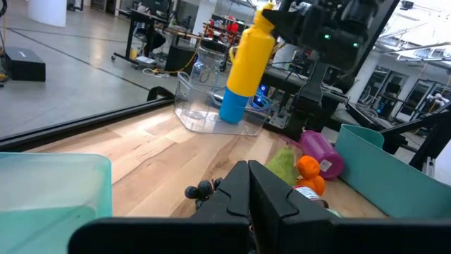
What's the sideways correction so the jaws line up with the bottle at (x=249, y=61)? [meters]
0.035 m to the right.

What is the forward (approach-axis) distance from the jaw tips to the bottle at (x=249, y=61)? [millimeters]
399 mm.

